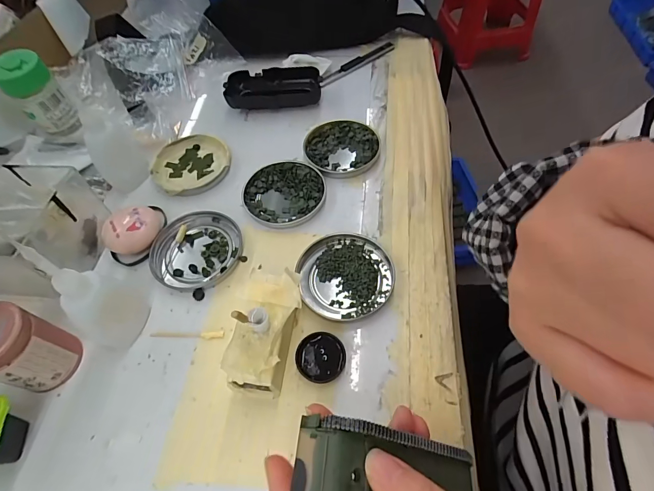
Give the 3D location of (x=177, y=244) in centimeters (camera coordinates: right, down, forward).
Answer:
(-13.7, -0.1, 33.2)

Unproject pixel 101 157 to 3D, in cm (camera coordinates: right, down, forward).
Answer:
(-21.4, -8.3, 34.5)

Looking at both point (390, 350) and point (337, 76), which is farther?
point (337, 76)

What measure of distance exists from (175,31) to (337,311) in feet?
1.495

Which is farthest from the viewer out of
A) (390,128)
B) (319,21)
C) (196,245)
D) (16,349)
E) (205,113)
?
(319,21)

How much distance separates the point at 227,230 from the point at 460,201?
3.430ft

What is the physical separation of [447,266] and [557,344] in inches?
7.61

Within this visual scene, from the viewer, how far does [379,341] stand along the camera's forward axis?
273 mm

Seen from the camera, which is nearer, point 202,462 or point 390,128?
point 202,462

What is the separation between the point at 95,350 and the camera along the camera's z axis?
0.922ft

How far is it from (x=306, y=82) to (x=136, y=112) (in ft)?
0.685

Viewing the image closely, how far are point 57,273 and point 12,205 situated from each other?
17.2 centimetres

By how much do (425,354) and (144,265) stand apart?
0.812 feet

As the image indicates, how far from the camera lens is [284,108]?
42.9 centimetres

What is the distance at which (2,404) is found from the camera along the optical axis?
231mm

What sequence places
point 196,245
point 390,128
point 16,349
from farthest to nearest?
point 390,128 → point 196,245 → point 16,349

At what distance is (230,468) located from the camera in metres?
0.232

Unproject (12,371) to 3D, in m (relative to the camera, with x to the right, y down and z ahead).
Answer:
(-0.201, 0.080, 0.233)

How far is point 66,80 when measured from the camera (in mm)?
464

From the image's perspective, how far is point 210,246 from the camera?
0.327 metres

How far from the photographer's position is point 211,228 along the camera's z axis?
34.1 cm

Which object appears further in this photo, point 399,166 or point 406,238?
point 399,166

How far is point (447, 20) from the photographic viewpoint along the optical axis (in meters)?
1.977
